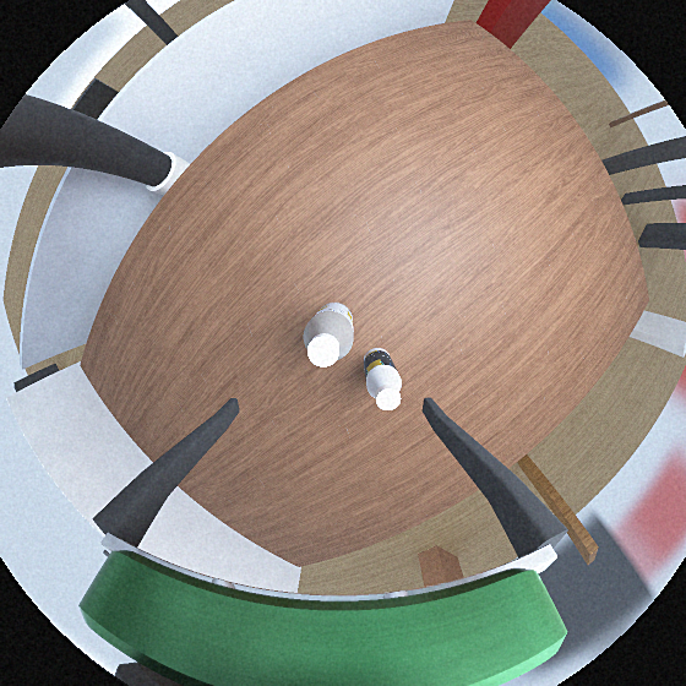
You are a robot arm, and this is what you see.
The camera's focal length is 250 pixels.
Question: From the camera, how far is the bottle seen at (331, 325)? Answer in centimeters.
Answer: 26.4 centimeters

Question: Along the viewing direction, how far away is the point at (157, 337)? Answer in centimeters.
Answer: 43.4 centimeters

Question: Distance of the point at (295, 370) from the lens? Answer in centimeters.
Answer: 44.1 centimeters

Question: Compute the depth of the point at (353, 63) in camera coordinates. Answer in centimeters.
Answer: 27.6 centimeters

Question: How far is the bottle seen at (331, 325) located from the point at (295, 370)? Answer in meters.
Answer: 0.202 meters

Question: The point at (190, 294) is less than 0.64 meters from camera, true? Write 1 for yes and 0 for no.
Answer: 1

